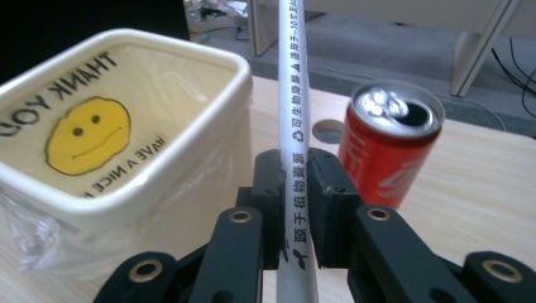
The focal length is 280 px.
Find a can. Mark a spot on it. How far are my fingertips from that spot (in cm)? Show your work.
Where the fingertips would meet: at (289, 167), depth ≈ 11.2 cm
Can: at (387, 152), depth ≈ 15.9 cm
Ahead = object depth - fingertip depth = 15.9 - 11.2 = 4.7 cm
Right of the fingertips ≈ 6.1 cm
Down from the fingertips ≈ -0.6 cm
Total distance = √(ahead² + right² + down²) = √(4.7² + 6.1² + (-0.6)²) = 7.7 cm
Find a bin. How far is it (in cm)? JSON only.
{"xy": [119, 152], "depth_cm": 29.4}
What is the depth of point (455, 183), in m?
0.300
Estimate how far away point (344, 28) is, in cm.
202.6
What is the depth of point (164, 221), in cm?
16.9
